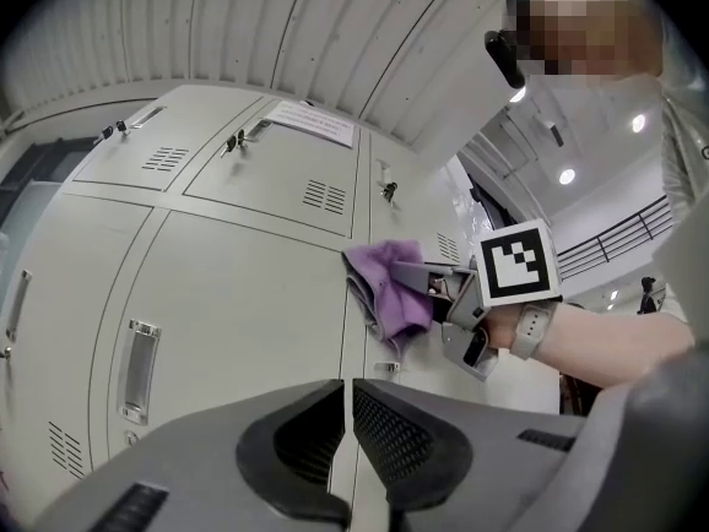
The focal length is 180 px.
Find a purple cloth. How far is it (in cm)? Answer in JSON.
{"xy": [398, 311], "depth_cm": 23.4}
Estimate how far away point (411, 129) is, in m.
1.234
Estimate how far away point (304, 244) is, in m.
0.248
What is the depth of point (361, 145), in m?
0.410
